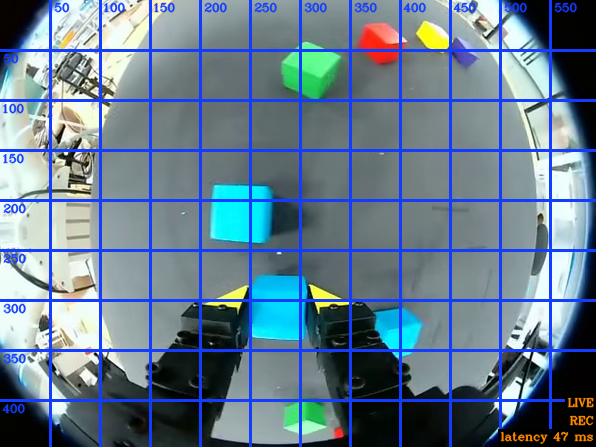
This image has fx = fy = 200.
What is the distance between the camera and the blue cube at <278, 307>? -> I'd estimate 8.9 centimeters.
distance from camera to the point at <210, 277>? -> 13.3 centimeters.
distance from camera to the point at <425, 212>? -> 12.4 centimeters from the camera.
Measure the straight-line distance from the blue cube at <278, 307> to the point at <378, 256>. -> ~8.0 centimeters
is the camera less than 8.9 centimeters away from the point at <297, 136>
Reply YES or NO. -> NO
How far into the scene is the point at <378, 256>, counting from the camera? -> Close to 12.7 centimeters.
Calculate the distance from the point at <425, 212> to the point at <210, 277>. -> Estimated: 17.0 centimeters.
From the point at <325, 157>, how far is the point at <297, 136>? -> I'd say 2.5 centimeters.
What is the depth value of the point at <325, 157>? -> 12.8 centimeters.
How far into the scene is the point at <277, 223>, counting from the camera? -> Somewhere near 13.0 centimeters.
